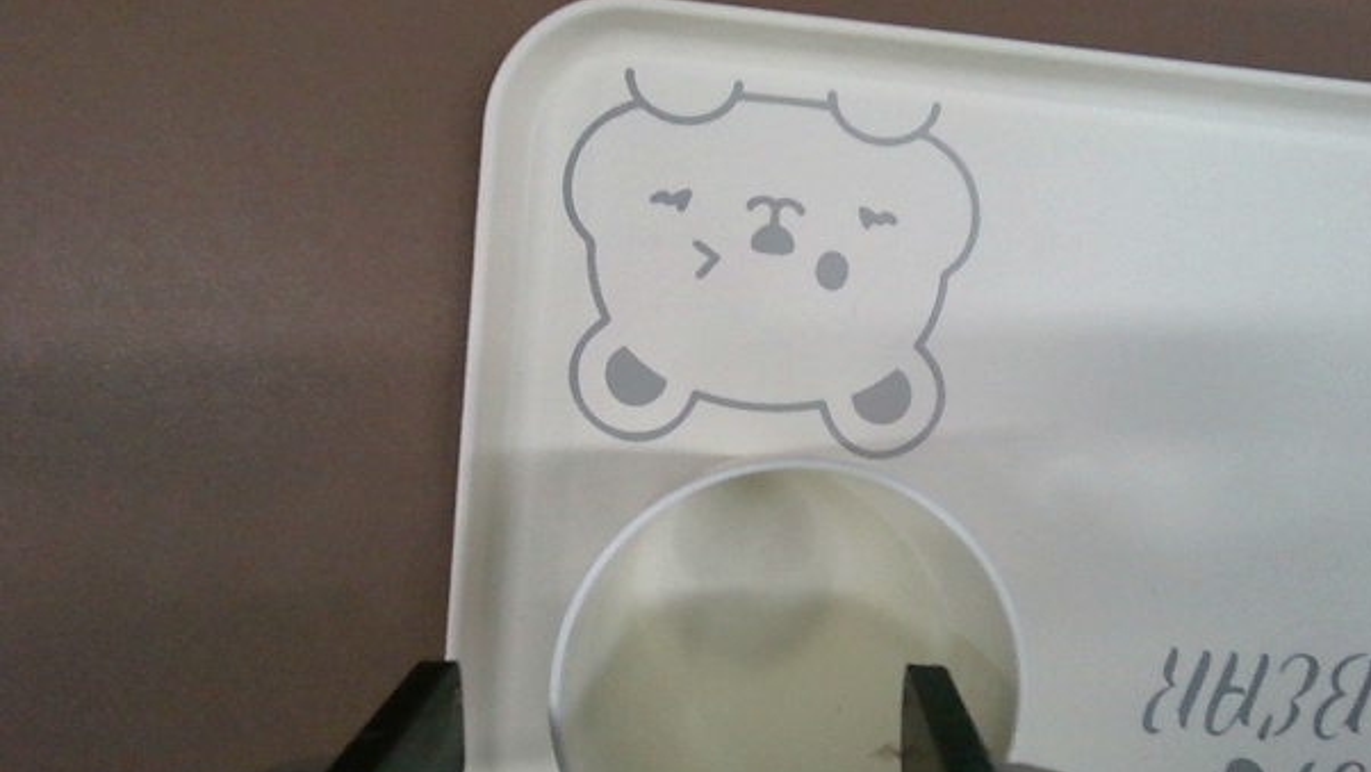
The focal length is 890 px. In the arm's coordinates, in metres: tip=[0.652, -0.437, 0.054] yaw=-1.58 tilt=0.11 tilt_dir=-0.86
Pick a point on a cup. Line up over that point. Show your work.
Cup: at (741, 636)
Spot straight below the gripper: (676, 638)
Gap right in the image: about 0.017 m
Gap up in the image: about -0.001 m
Image right, in the arm's axes = (cos(yaw), sin(yaw)) = (cos(-1.58), sin(-1.58)) = (-0.009, -1.000)
Image up, in the arm's axes = (-sin(yaw), cos(yaw)) = (1.000, -0.009)
Move = gap right * image right + gap up * image up = 0.017 * (-0.009, -1.000) + (-0.001) * (1.000, -0.009) = (-0.001, -0.017) m
New position = tip + move = (0.652, -0.437) + (-0.001, -0.017) = (0.651, -0.454) m
Distance to move = sqrt((-0.001)^2 + (-0.017)^2) = 0.017 m
Lined up already (within 0.02 m)? 0.017 < 0.02, so yes
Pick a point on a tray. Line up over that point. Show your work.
Tray: at (1130, 317)
Spot straight below the gripper: (676, 638)
Gap right in the image: about 0.120 m
Gap up in the image: about 0.078 m
Image right, in the arm's axes = (cos(yaw), sin(yaw)) = (cos(-1.58), sin(-1.58)) = (-0.009, -1.000)
Image up, in the arm's axes = (-sin(yaw), cos(yaw)) = (1.000, -0.009)
Move = gap right * image right + gap up * image up = 0.120 * (-0.009, -1.000) + 0.078 * (1.000, -0.009) = (0.077, -0.121) m
New position = tip + move = (0.652, -0.437) + (0.077, -0.121) = (0.729, -0.558) m
Distance to move = sqrt(0.077^2 + (-0.121)^2) = 0.143 m
Lined up already (within 0.02 m)? 0.143 >= 0.02, so no
